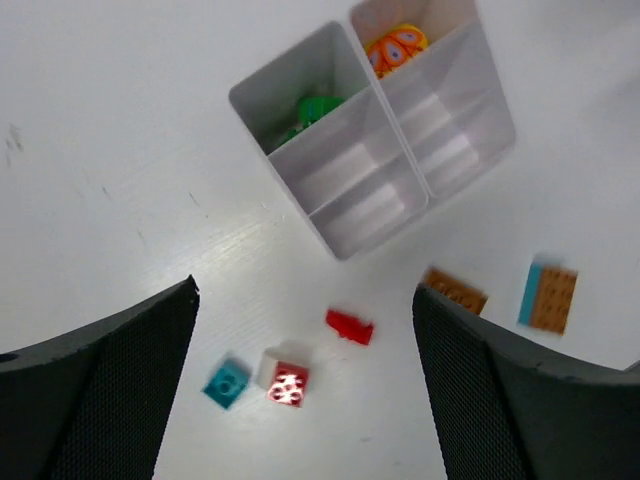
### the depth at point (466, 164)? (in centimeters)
39.8 cm

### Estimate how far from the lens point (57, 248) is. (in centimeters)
38.7 cm

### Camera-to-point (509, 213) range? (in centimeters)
40.1 cm

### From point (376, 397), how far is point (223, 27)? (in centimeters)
40.7 cm

